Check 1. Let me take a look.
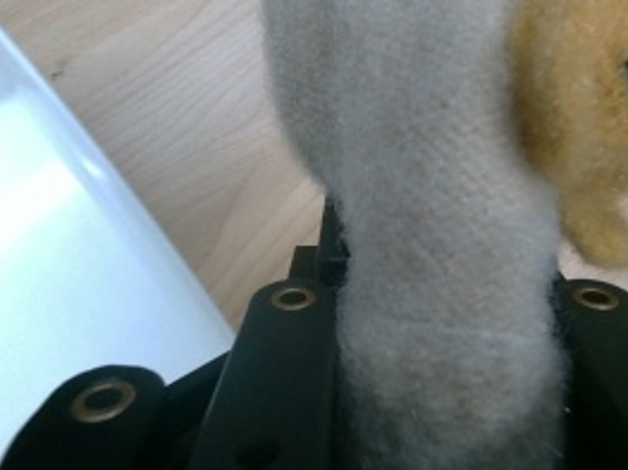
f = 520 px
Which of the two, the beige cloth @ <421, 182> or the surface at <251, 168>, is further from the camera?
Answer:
surface at <251, 168>
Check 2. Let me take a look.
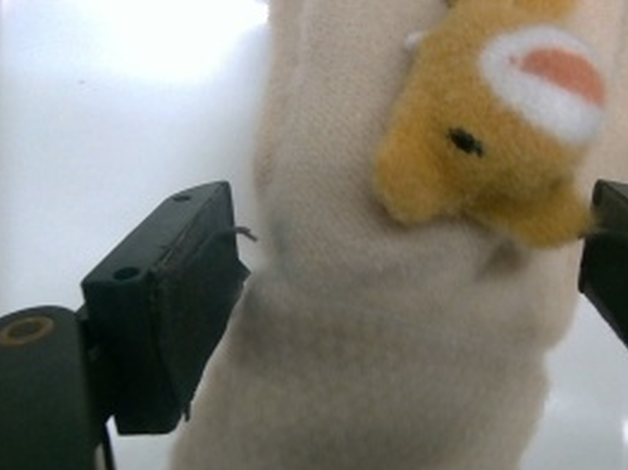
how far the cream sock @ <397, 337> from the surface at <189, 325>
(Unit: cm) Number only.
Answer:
3.9
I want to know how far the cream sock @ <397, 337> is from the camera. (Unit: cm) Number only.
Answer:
10.0
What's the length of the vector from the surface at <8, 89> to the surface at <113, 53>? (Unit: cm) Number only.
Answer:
2.6
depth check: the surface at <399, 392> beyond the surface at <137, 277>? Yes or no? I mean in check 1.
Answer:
no
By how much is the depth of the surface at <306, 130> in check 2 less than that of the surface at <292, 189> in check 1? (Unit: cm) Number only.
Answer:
17.2
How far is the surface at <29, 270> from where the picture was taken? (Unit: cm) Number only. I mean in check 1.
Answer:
25.7
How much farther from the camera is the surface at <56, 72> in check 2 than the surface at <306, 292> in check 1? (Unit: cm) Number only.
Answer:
5.0
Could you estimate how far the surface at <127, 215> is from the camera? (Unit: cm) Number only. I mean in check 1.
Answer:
26.6
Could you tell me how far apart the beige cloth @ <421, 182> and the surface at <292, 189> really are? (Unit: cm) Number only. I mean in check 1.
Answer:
20.9
